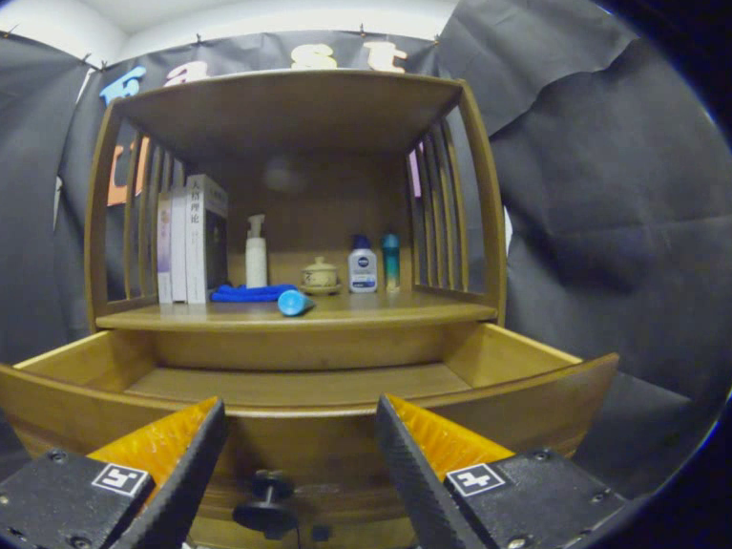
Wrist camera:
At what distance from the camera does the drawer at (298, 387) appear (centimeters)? 38.4
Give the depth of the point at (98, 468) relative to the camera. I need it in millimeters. 46
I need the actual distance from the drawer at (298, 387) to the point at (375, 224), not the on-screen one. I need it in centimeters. 44.2
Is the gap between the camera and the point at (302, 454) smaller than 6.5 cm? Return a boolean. False
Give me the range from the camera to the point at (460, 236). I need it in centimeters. 49.5
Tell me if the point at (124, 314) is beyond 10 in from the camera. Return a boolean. True
